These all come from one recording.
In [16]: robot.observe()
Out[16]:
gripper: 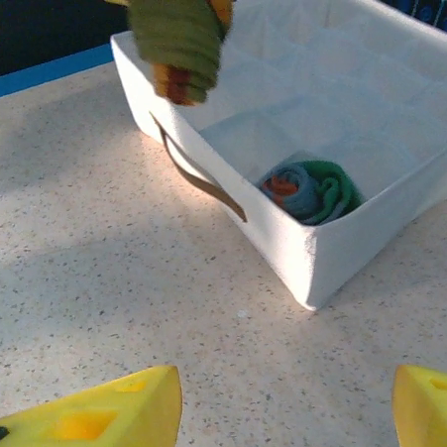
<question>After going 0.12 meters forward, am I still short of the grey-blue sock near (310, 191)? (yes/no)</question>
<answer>Yes</answer>
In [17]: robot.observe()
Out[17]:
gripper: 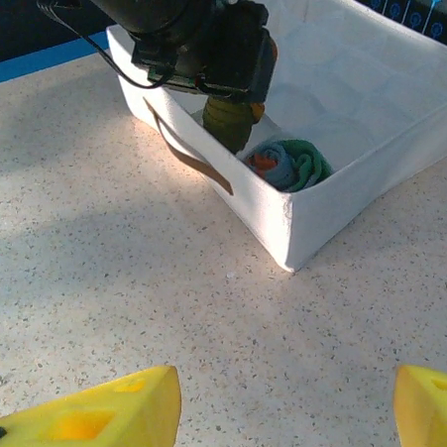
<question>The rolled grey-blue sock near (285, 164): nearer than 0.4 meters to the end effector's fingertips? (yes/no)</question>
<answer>Yes</answer>
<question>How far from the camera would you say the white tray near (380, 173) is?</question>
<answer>0.377 meters</answer>
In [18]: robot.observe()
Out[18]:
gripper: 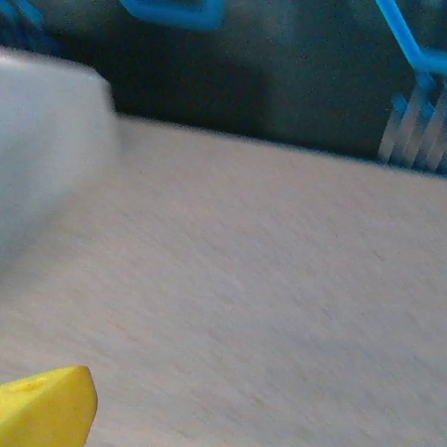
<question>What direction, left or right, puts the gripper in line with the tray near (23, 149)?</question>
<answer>Left</answer>
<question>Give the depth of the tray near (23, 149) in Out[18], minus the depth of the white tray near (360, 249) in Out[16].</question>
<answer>0.056 meters</answer>
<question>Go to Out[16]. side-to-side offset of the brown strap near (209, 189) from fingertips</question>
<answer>Left: 0.068 meters</answer>
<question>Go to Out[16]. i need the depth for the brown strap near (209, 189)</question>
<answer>0.351 meters</answer>
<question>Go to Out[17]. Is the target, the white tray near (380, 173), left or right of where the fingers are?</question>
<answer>Right</answer>
